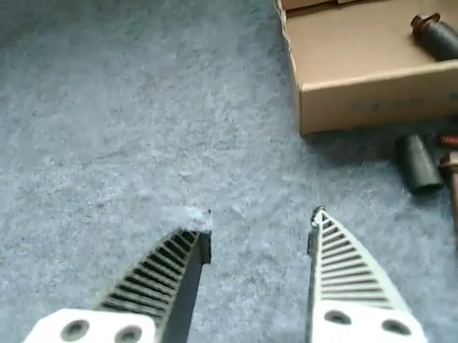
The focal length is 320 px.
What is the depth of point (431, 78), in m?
0.180
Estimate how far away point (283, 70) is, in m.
0.260
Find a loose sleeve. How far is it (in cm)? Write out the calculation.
Location: (418, 164)
Edges: (402, 136), (430, 192)
Apparent span = √((430 − 402)² + (192 − 136)²) = 63 px
Actual span ≈ 3.7 cm
Depth = focal length × actual span / apparent span = 320 × 3.7 / 63 = 18.8 cm
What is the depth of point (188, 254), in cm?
10.7
